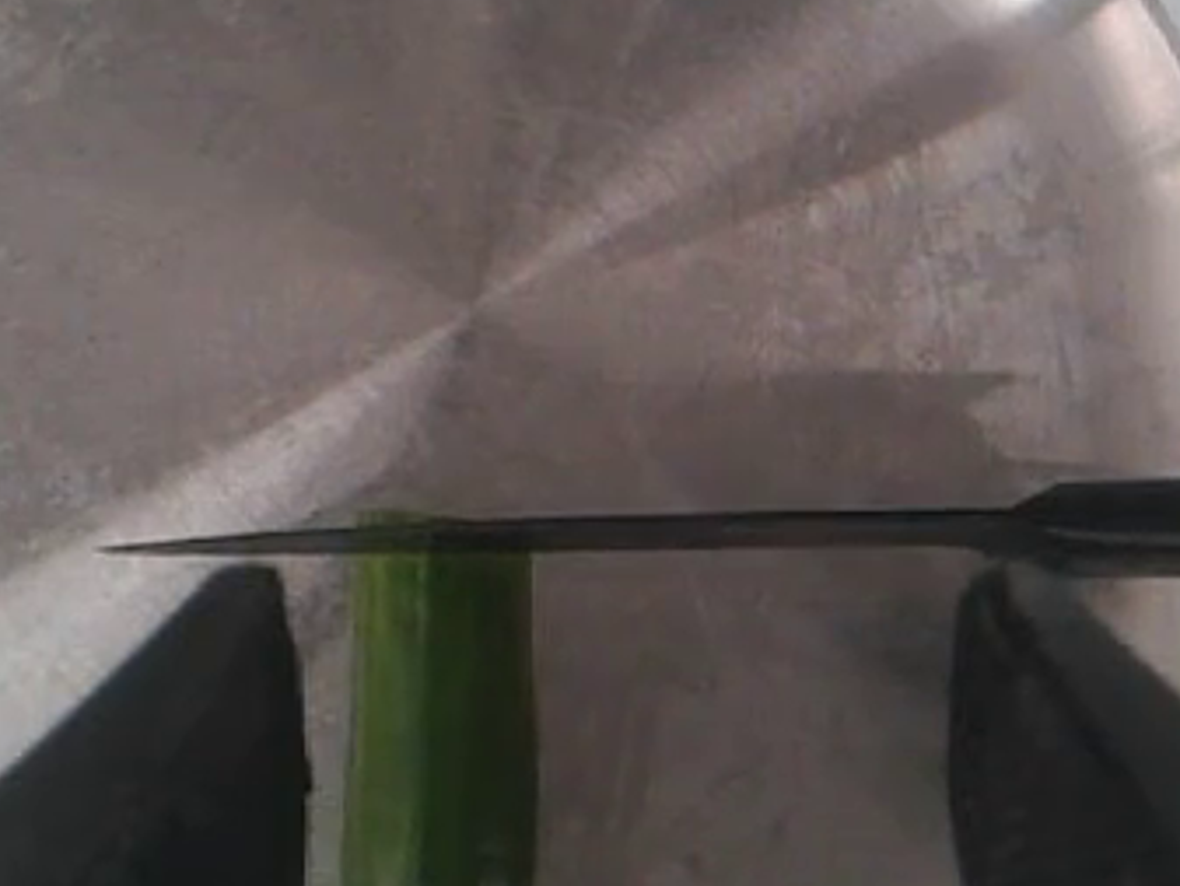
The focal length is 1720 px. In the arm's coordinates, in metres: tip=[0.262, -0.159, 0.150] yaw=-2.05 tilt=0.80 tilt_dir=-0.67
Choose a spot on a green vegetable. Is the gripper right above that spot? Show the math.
Green vegetable: pixel (439, 803)
Where the gripper would land: (438, 837)
Gap right in the image ≈ -0.001 m
Gap up in the image ≈ 0.004 m
Image right, in the arm's axes = (cos(yaw), sin(yaw)) = (cos(-2.05), sin(-2.05)) = (-0.461, -0.887)
Image up, in the arm's axes = (-sin(yaw), cos(yaw)) = (0.887, -0.461)
Move = gap right × image right + gap up × image up = -0.001 × (-0.461, -0.887) + 0.004 × (0.887, -0.461) = (0.004, -0.001) m
New position = tip + move = (0.262, -0.159) + (0.004, -0.001) = (0.266, -0.160) m
Length of the move = √(0.004² + (-0.001)²) = 0.004 m
Lined up (within 0.02 m)? 0.004 < 0.02, so yes
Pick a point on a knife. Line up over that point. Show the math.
Knife: pixel (891, 527)
Where the gripper would land: (438, 837)
Gap right in the image ≈ 0.070 m
Gap up in the image ≈ 0.049 m
Image right, in the arm's axes = (cos(yaw), sin(yaw)) = (cos(-2.05), sin(-2.05)) = (-0.461, -0.887)
Image up, in the arm's axes = (-sin(yaw), cos(yaw)) = (0.887, -0.461)
Move = gap right × image right + gap up × image up = 0.070 × (-0.461, -0.887) + 0.049 × (0.887, -0.461) = (0.011, -0.085) m
New position = tip + move = (0.262, -0.159) + (0.011, -0.085) = (0.273, -0.244) m
Length of the move = √(0.011² + (-0.085)²) = 0.086 m
Lined up already (within 0.02 m)? 0.086 ≥ 0.02, so no
